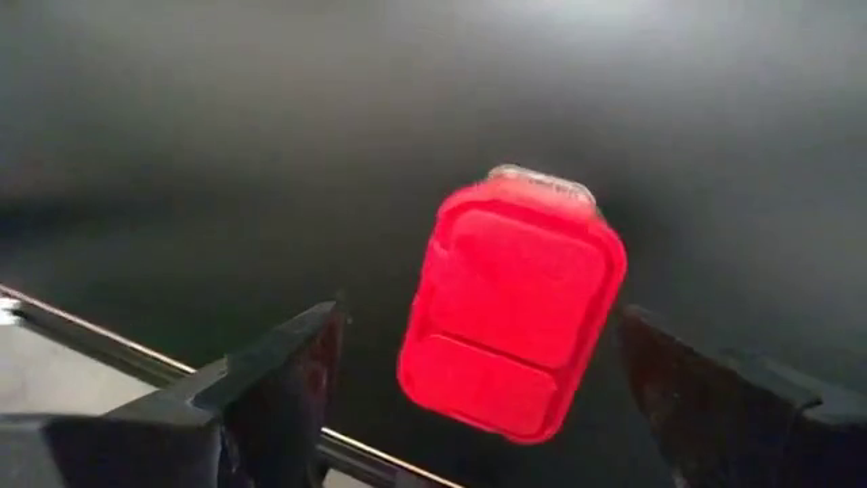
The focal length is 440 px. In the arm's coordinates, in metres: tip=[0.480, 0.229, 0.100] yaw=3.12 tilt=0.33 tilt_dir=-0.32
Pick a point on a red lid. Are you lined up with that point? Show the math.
Red lid: at (515, 319)
Where the gripper would land: (489, 311)
Error right in the picture ≈ 0.007 m
Error up in the picture ≈ -0.001 m
Picture right, in the arm's axes = (cos(yaw), sin(yaw)) = (cos(3.12), sin(3.12)) = (-1.000, 0.022)
Picture up, in the arm's axes = (-sin(yaw), cos(yaw)) = (-0.022, -1.000)
Move = error right × picture right + error up × picture up = 0.007 × (-1.000, 0.022) + (-0.001) × (-0.022, -1.000) = (-0.007, 0.001) m
New position = tip + move = (0.480, 0.229) + (-0.007, 0.001) = (0.473, 0.230) m
Length of the move = √((-0.007)² + 0.001²) = 0.007 m
Lined up (within 0.02 m)? 0.007 < 0.02, so yes
